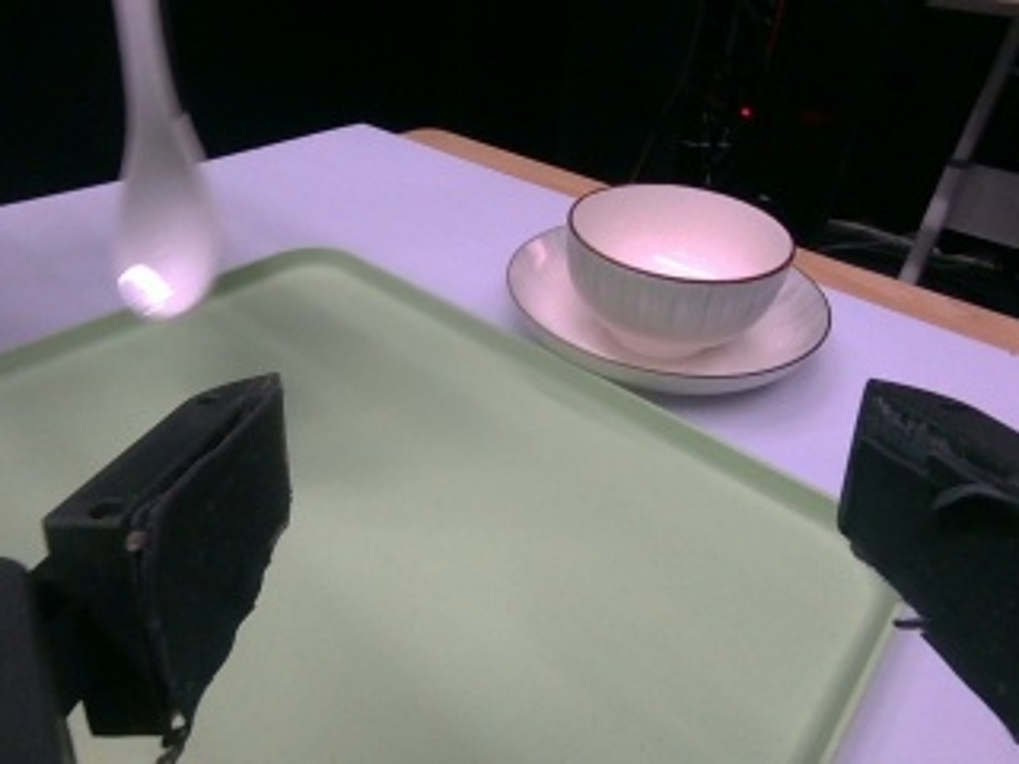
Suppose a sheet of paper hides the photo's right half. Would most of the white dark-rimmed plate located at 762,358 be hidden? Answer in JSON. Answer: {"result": "yes"}
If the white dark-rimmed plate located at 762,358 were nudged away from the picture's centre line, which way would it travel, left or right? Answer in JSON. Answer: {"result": "right"}
